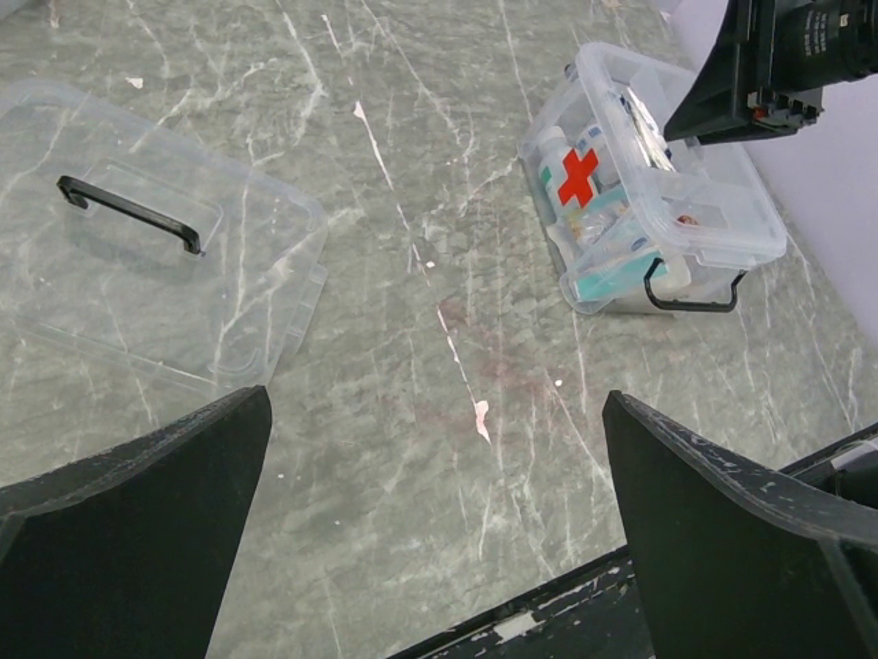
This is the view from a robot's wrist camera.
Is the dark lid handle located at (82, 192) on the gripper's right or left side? left
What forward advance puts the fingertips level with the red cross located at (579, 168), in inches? 14.1
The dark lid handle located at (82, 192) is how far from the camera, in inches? 13.0
